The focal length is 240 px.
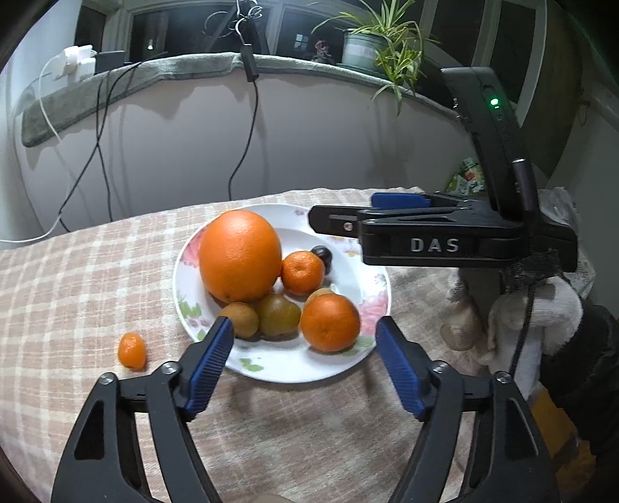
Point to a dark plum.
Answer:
[323, 254]

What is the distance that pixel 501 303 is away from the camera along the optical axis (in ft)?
0.384

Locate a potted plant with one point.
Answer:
(368, 47)

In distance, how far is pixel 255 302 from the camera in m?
0.169

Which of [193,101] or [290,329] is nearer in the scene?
[290,329]

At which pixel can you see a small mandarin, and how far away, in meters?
(132, 350), 0.128 meters

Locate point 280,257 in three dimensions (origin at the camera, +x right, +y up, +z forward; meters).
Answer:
(-0.018, 0.000, 0.178)

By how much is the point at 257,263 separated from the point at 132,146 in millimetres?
360

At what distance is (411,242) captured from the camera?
0.093 metres

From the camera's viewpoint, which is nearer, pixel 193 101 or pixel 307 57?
pixel 193 101

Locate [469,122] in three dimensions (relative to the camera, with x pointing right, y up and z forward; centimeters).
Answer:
(8.1, 6.7, 8.3)

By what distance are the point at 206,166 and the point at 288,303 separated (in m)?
0.349

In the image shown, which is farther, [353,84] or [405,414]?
[353,84]

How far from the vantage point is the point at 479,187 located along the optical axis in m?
0.602

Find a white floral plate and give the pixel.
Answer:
(360, 279)

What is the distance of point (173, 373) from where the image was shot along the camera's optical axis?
68 millimetres

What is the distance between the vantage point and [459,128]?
533 mm

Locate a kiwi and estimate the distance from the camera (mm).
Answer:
(242, 319), 148 mm

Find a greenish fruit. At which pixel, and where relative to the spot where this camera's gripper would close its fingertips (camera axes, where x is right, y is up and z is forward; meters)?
[279,314], offset (-0.017, -0.005, 0.031)

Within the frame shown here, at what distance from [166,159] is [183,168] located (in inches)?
1.52

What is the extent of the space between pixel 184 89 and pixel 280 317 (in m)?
0.373

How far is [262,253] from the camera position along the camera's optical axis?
0.527ft

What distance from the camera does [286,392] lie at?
148 mm
